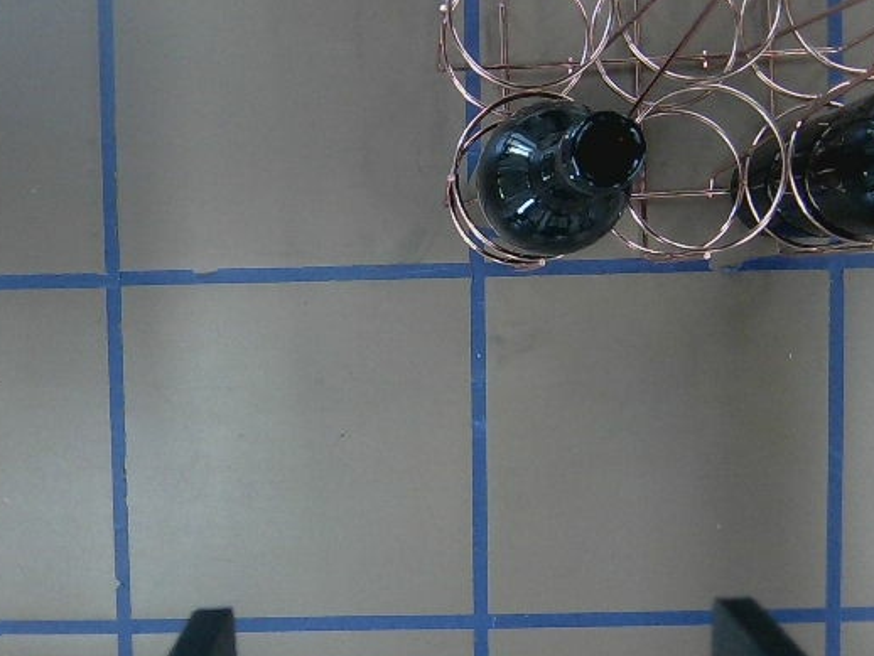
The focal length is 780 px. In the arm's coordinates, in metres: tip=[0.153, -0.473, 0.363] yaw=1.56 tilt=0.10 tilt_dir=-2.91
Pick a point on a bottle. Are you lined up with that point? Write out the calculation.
Bottle: at (559, 166)
Where the gripper would land: (445, 423)
Gap right in the picture: about 0.040 m
Gap up in the picture: about 0.118 m
Picture right, in the arm's axes = (cos(yaw), sin(yaw)) = (cos(1.56), sin(1.56)) = (0.011, 1.000)
Picture up, in the arm's axes = (-sin(yaw), cos(yaw)) = (-1.000, 0.011)
Move = gap right * picture right + gap up * picture up = 0.040 * (0.011, 1.000) + 0.118 * (-1.000, 0.011) = (-0.118, 0.041) m
Target = tip + move = (0.153, -0.473) + (-0.118, 0.041) = (0.035, -0.432) m
Length of the move = sqrt((-0.118)^2 + 0.041^2) = 0.125 m
Lined up (within 0.02 m)? 0.125 >= 0.02, so no
